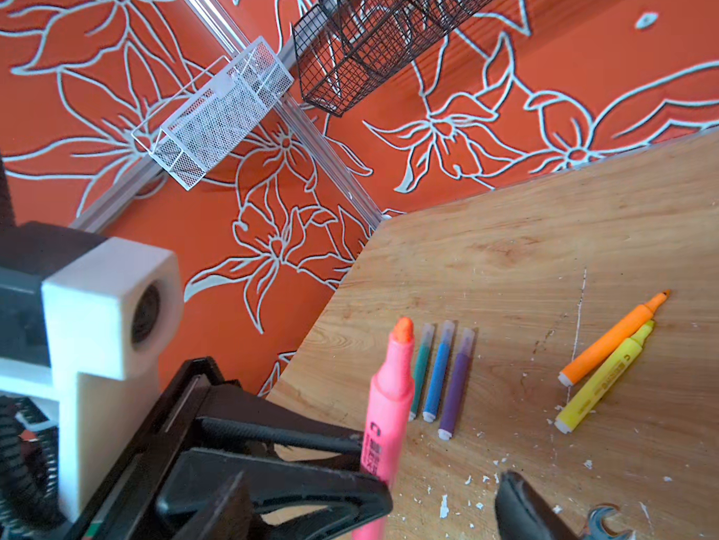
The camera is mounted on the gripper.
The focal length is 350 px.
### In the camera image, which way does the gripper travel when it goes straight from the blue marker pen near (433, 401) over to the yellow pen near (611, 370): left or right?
right

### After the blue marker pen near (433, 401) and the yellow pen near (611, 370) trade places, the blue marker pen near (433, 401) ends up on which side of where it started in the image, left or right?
right

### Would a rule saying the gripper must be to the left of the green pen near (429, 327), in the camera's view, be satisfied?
yes

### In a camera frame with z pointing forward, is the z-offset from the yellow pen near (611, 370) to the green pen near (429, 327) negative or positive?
positive

